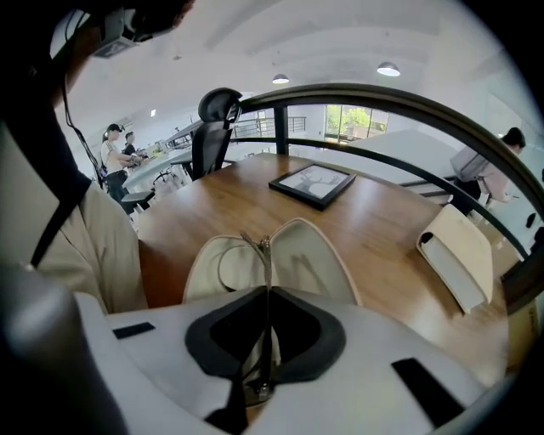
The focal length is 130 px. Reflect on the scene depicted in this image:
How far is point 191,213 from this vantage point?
275 mm

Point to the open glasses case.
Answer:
[311, 255]

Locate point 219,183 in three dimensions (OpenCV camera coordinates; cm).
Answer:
(-16.5, -12.1, 37.9)

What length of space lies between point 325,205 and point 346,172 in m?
0.195

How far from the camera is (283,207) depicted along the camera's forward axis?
0.256 m

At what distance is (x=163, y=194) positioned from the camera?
7.664 feet

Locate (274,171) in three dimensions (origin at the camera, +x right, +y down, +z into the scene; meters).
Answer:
(0.009, -0.164, 0.401)

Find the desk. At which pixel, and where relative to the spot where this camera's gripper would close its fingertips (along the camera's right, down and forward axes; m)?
[382, 228], offset (0.204, -0.040, 0.081)

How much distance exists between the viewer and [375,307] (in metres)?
0.107

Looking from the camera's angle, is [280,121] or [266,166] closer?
[266,166]

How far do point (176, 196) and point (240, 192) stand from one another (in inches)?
8.82

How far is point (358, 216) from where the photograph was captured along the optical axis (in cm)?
21.7

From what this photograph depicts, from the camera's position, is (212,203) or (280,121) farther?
(280,121)

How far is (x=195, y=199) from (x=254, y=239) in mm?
238

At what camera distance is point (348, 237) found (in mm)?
186

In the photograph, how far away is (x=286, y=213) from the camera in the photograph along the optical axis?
0.242 metres

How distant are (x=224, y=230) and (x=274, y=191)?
0.150 meters

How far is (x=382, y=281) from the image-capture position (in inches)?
5.00

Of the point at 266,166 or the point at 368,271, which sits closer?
the point at 368,271
